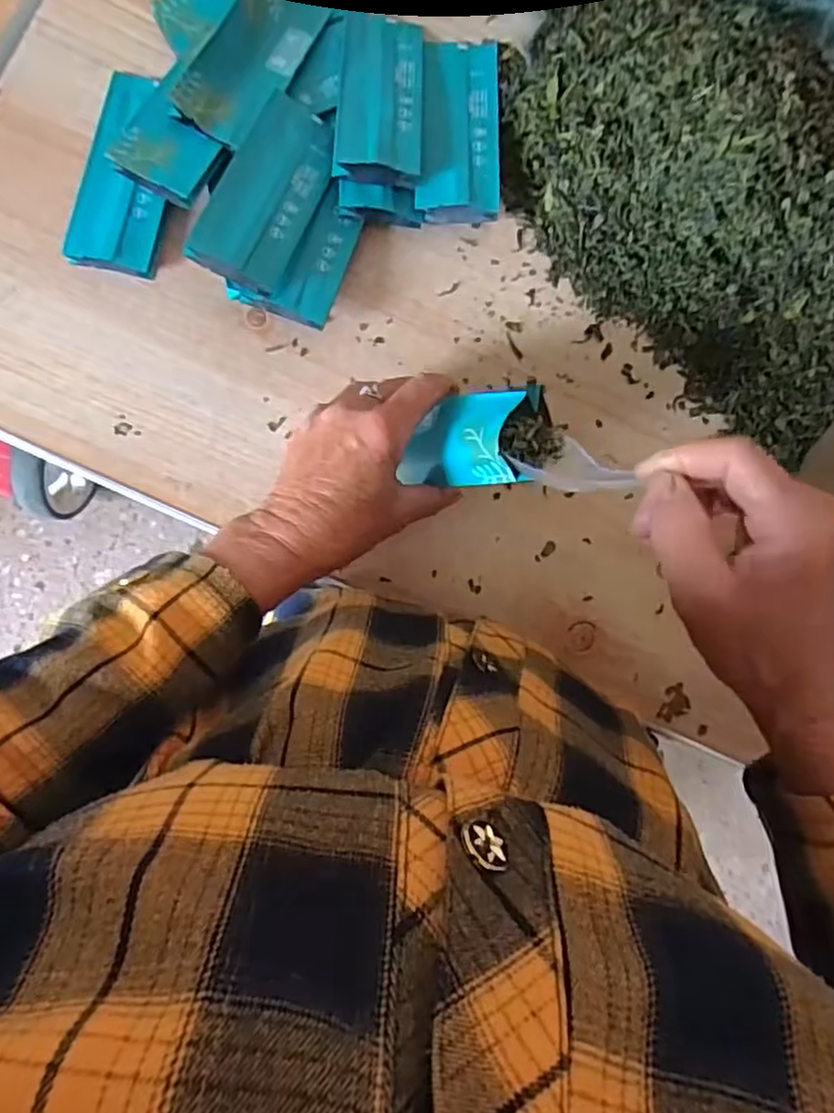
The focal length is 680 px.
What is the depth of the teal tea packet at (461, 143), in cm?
45.1
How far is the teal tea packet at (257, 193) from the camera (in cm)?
42.0
